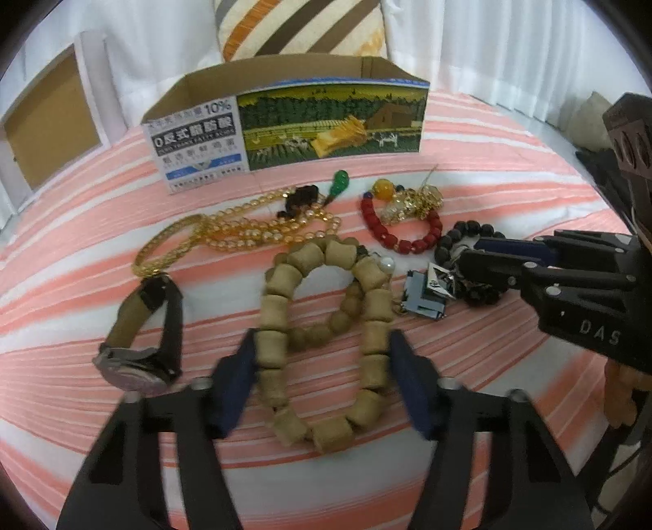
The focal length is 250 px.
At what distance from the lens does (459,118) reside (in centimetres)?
36.5

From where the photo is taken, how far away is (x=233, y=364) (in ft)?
0.278

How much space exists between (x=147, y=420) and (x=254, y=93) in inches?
8.45

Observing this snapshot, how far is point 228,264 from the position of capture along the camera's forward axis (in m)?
0.153

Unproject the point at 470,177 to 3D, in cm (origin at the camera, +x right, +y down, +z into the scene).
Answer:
(15.8, -10.0, 22.5)

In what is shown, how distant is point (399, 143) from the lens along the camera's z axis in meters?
0.232

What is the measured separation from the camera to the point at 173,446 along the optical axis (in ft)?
0.275

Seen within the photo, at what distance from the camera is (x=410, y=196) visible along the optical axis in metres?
0.181

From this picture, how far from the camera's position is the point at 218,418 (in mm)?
63

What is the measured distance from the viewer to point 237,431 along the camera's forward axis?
93mm

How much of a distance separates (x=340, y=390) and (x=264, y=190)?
6.51 inches

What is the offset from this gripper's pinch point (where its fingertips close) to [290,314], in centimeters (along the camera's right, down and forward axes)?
(-1.7, -1.1, 0.1)

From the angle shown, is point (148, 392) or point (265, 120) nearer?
point (148, 392)

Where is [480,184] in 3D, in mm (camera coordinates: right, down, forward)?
(167, -91, 219)

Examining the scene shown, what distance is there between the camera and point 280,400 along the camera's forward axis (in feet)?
0.302

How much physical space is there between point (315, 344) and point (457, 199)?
178 millimetres

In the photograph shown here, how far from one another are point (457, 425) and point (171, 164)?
25.9 centimetres

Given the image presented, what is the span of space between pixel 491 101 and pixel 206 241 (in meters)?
0.923

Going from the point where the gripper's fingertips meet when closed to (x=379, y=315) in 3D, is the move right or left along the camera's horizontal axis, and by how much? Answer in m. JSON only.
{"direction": "right", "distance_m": 0.026}

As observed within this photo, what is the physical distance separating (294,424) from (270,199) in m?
0.159

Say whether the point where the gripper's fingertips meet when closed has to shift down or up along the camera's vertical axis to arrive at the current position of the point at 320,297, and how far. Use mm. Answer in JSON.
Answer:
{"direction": "up", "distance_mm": 19}

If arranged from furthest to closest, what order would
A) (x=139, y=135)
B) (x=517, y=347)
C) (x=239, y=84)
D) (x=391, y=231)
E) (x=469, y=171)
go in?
(x=139, y=135)
(x=239, y=84)
(x=469, y=171)
(x=391, y=231)
(x=517, y=347)

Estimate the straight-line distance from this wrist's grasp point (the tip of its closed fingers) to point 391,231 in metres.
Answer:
0.087

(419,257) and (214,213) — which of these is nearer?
(419,257)

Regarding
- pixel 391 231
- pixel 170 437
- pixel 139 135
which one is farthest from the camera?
pixel 139 135

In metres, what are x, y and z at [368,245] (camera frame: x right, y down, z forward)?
(0.029, -0.016, 0.162)

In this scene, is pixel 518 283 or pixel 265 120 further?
pixel 265 120
